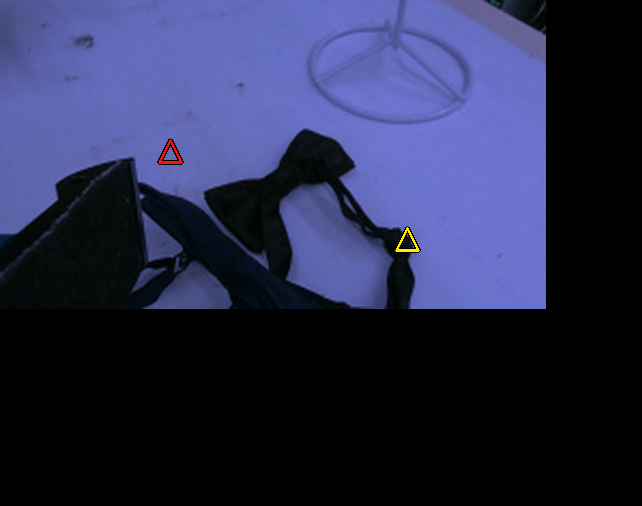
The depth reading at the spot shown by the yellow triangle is 0.258 m.
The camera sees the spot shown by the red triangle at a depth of 0.328 m.
